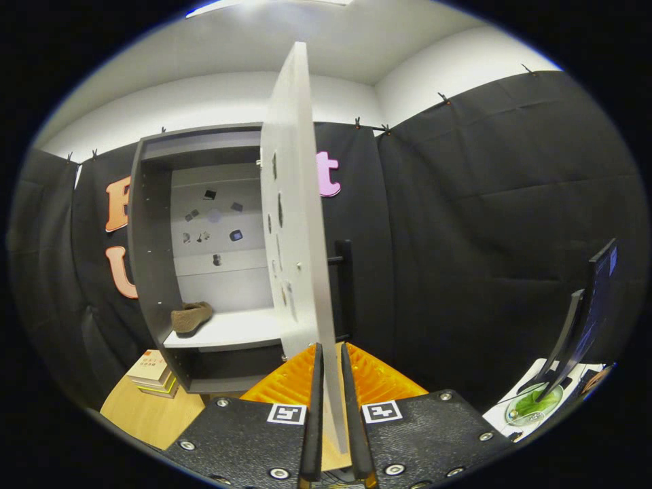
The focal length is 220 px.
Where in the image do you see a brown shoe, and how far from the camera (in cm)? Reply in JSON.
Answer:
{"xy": [189, 318], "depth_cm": 47.3}

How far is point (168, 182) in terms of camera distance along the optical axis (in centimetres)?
58.3

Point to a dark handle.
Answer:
(346, 284)

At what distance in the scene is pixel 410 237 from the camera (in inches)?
47.37

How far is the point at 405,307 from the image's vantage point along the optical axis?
1.220 m

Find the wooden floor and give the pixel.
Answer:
(147,413)

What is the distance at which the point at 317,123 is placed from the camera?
119.3 cm

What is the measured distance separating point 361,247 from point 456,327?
0.708 m

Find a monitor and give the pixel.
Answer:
(592, 305)

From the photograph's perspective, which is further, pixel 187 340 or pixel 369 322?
pixel 369 322

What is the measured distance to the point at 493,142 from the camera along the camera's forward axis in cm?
62.5

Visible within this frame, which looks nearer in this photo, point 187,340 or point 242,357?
point 187,340

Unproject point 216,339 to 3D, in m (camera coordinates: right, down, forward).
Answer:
(-0.271, 0.264, 0.454)

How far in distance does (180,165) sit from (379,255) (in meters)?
1.097

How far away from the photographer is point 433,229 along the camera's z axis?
104.3 cm

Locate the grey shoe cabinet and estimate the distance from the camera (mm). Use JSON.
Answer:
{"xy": [154, 224], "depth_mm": 498}

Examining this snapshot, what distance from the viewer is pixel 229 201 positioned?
69.3cm

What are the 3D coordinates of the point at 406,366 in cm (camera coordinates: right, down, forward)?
(52.2, 89.4, 116.5)

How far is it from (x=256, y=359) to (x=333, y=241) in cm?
76.8

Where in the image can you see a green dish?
[528, 405]

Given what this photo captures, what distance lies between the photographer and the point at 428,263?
3.551ft

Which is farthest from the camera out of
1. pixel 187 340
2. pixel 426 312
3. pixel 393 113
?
pixel 393 113

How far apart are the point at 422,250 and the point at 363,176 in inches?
23.64
